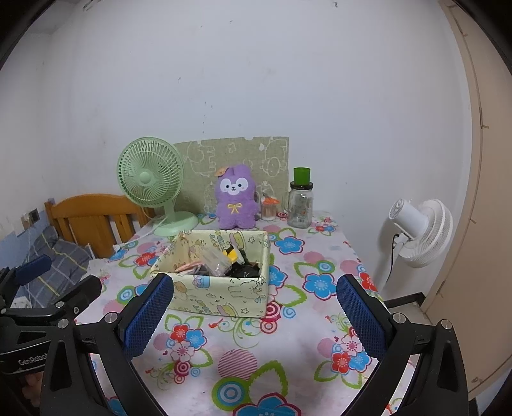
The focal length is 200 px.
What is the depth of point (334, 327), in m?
0.283
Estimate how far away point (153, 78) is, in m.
0.545
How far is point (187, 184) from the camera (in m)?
0.730
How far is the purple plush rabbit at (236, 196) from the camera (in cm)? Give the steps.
Real size ~ 12.2 cm
Edges: (216, 198), (253, 196)
Size in pixels = sqrt((253 - 216)**2 + (198 - 196)**2) = 37 px
Distance from the camera = focal length * real size / size in pixels = 200 * 12.2 / 37 = 65.9 cm
